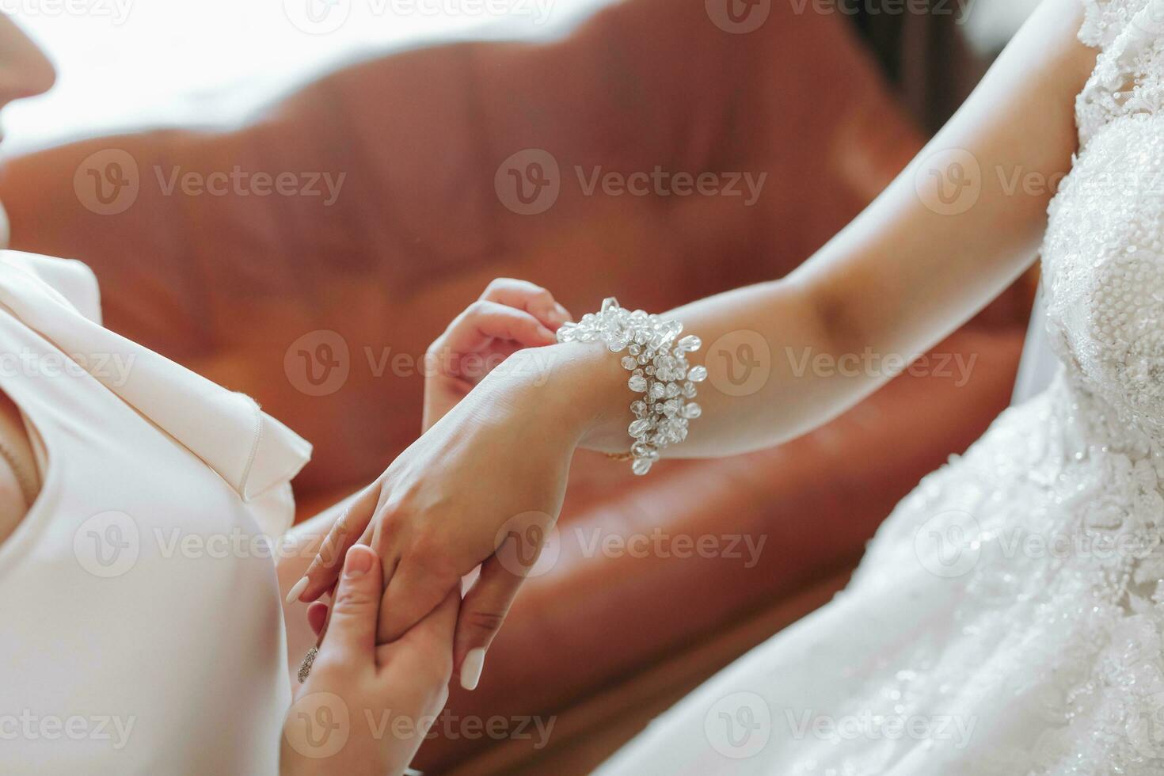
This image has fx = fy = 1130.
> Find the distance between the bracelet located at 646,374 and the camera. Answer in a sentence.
The camera is separated from the bracelet located at 646,374 by 17.4 in.
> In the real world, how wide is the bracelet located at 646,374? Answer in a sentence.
The physical width of the bracelet located at 646,374 comes out to 1.3 in.
